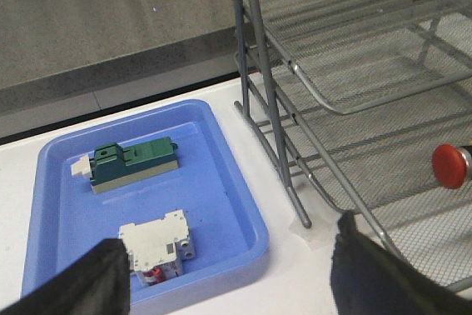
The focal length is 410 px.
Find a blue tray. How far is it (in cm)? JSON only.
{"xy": [73, 218], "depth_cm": 52.4}
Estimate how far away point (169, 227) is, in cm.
44.0
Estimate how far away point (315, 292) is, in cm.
40.2
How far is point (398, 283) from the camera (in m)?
0.083
